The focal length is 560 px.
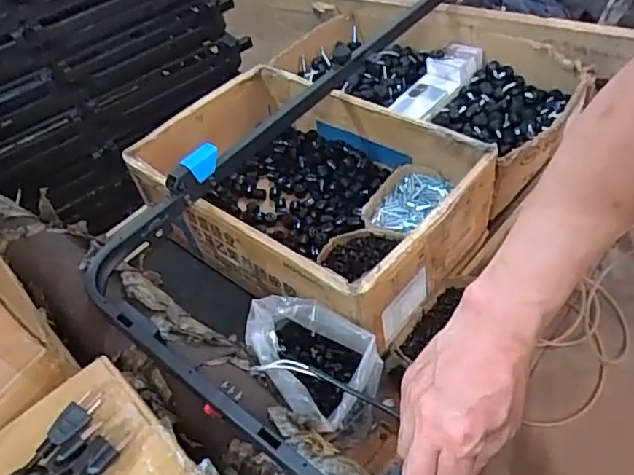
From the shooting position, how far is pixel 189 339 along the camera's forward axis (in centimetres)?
66.9

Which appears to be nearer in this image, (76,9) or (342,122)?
(342,122)

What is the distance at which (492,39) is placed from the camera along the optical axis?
113.4 centimetres

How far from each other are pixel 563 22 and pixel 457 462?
928 millimetres

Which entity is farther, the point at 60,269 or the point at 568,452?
the point at 568,452

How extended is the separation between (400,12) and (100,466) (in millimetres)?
1112

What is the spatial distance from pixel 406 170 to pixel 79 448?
2.212 ft

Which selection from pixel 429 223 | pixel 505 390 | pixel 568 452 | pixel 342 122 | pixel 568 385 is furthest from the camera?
pixel 568 385

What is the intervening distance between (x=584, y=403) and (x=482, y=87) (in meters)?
0.896

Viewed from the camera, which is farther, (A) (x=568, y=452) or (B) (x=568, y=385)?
(B) (x=568, y=385)

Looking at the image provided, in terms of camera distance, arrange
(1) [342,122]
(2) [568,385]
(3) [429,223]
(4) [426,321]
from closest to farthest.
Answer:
(3) [429,223] < (4) [426,321] < (1) [342,122] < (2) [568,385]

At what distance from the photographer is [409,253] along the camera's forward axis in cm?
73.4

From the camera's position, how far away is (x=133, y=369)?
65.1 cm

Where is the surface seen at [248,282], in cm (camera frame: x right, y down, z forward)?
(-11.1, 7.2, 90.7)

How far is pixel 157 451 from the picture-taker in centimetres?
49.2

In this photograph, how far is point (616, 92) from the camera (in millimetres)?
398

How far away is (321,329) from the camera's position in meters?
0.732

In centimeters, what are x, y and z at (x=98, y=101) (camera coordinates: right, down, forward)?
(-64.9, -40.4, 167.6)

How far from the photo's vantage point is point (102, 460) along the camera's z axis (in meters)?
0.482

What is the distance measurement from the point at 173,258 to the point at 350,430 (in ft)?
1.575

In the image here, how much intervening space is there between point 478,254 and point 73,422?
672 millimetres

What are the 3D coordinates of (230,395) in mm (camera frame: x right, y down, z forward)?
(-88, 161, 575)

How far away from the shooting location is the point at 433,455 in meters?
0.421
